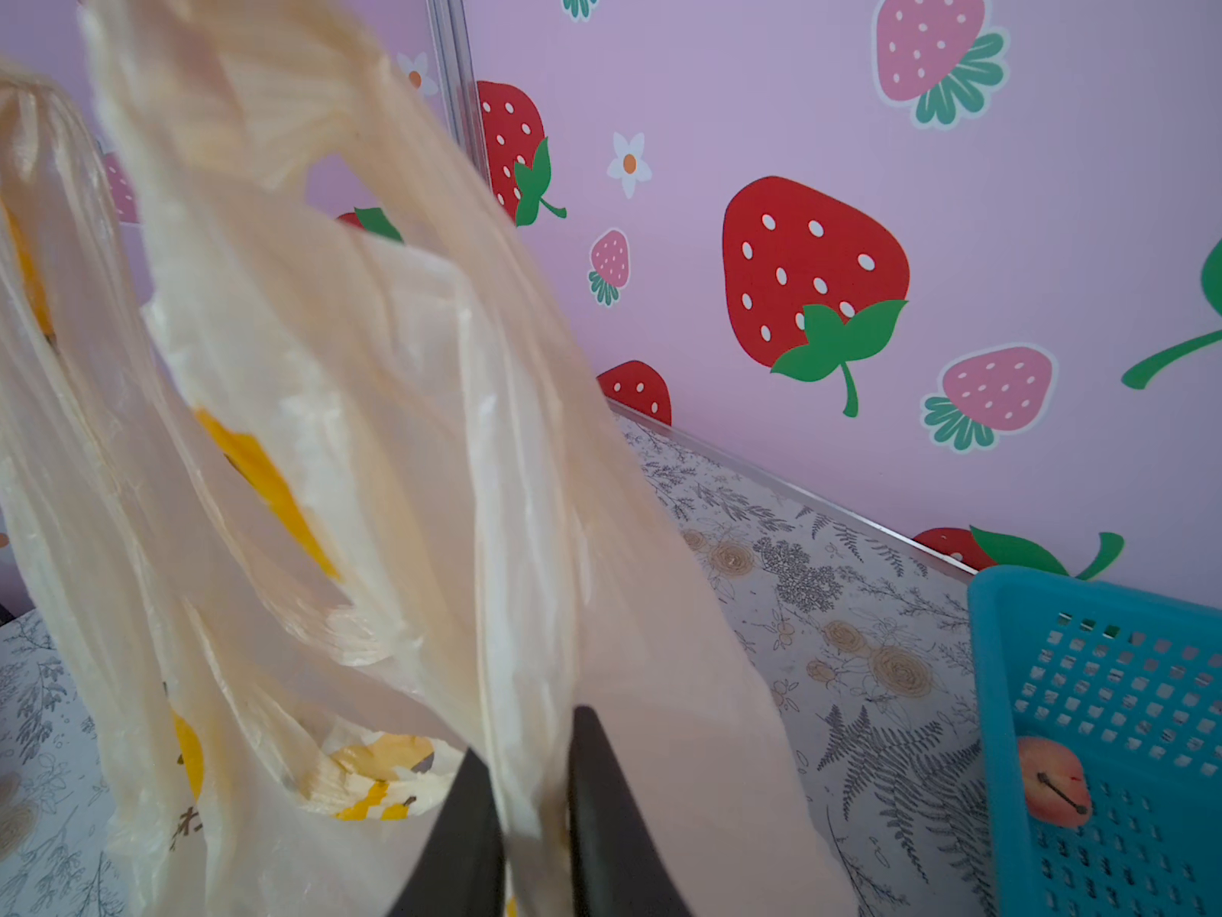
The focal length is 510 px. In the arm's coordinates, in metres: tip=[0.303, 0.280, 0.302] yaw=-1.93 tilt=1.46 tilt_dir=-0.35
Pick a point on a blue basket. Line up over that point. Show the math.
Blue basket: pixel (1124, 673)
Spot straight below the gripper: (533, 739)
Offset right in the image ≈ 0.337 m
Offset up in the image ≈ 0.132 m
Image right, in the arm's axes = (cos(yaw), sin(yaw)) = (cos(-1.93), sin(-1.93)) = (-0.352, -0.936)
Image up, in the arm's axes = (-sin(yaw), cos(yaw)) = (0.936, -0.352)
Move = offset right · image right + offset up · image up = 0.337 · (-0.352, -0.936) + 0.132 · (0.936, -0.352) = (0.005, -0.362) m
Target = tip + move = (0.303, 0.280) + (0.005, -0.362) = (0.308, -0.082) m
Distance to move = √(0.005² + (-0.362)²) = 0.362 m
Lined up already (within 0.02 m)? 0.362 ≥ 0.02, so no
